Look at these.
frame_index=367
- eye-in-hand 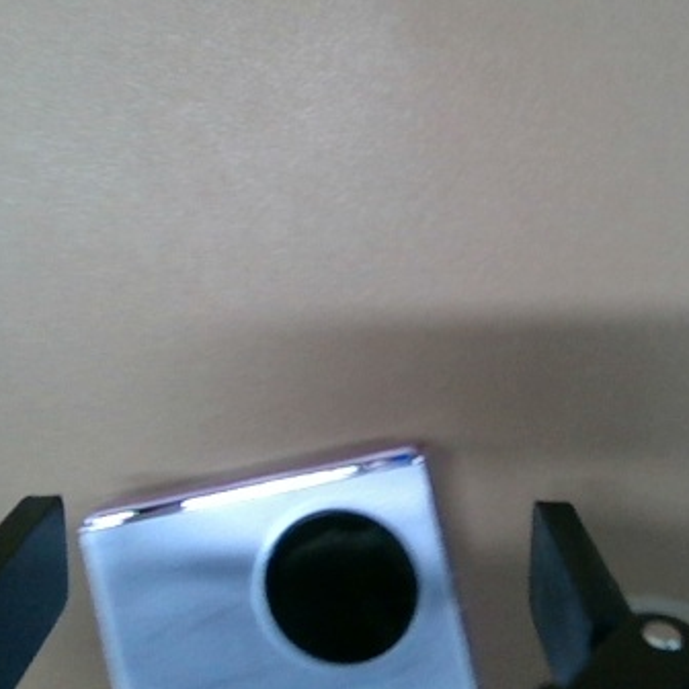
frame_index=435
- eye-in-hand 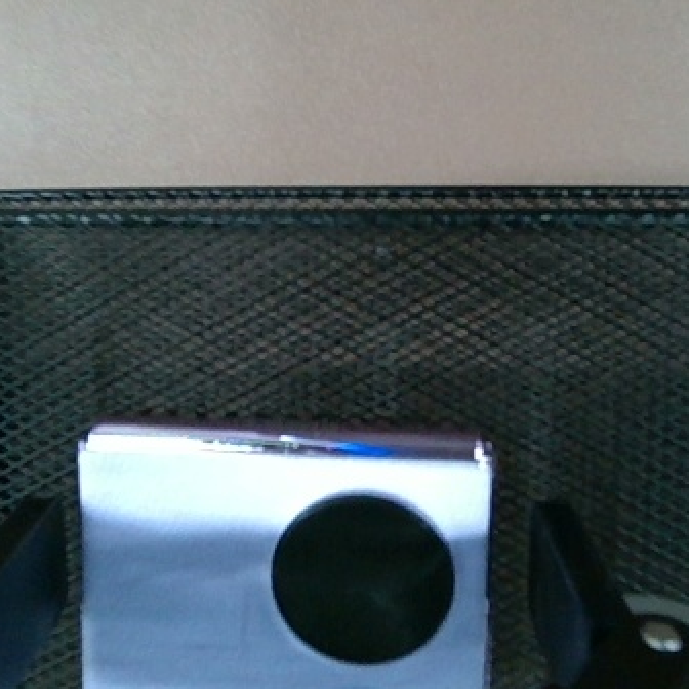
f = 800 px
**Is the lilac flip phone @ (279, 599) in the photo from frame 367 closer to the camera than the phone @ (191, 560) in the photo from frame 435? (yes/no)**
No.

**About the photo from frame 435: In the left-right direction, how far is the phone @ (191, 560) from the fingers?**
Left by 0.7in.

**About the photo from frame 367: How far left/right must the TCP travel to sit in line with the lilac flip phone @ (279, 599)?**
Left by 0.2in.

